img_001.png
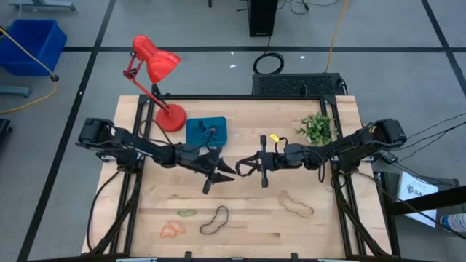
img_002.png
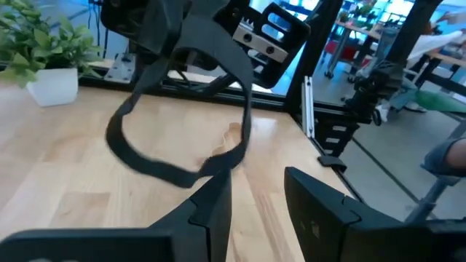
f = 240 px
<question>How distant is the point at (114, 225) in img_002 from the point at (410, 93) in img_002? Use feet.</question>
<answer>13.6</answer>
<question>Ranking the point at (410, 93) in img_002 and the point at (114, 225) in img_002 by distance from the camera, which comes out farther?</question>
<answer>point at (410, 93) in img_002</answer>
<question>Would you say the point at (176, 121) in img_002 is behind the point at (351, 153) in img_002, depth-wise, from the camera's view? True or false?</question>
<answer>false</answer>
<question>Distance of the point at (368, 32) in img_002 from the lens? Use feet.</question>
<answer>12.2</answer>
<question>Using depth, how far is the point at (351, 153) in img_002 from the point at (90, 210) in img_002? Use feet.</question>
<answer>7.5</answer>
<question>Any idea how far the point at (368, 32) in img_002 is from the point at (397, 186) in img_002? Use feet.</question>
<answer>9.4</answer>
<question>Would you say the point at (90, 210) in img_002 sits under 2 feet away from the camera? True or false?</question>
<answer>true</answer>
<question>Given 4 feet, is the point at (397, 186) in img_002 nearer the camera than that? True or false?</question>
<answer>false</answer>
